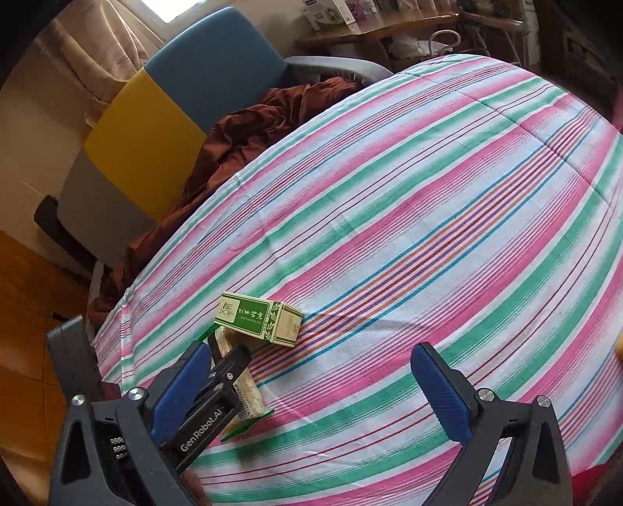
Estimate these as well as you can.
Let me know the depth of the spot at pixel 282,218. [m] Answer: about 0.248m
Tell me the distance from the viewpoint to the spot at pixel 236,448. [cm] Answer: about 16.4cm
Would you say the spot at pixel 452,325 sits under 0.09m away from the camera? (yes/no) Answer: no
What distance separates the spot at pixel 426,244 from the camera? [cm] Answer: about 16.8cm
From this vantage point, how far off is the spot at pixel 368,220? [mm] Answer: about 201mm
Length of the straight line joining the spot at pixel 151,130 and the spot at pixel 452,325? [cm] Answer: about 92.3cm
